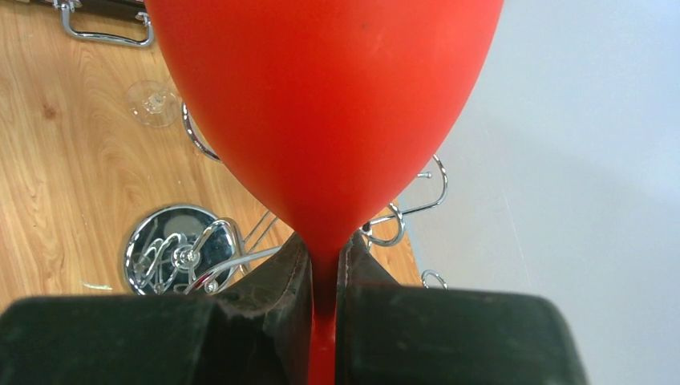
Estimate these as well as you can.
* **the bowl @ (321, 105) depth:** 71 mm
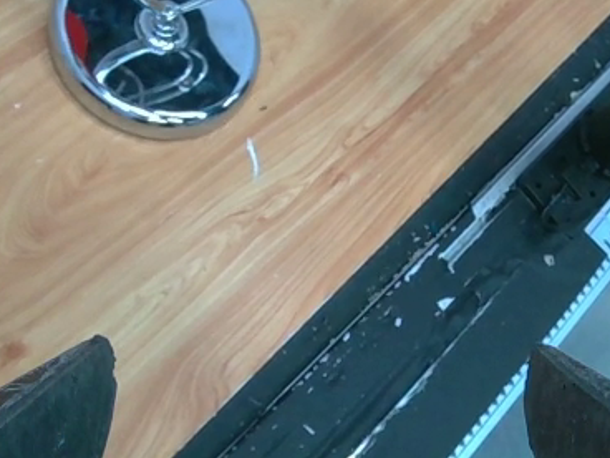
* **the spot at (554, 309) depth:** 576 mm
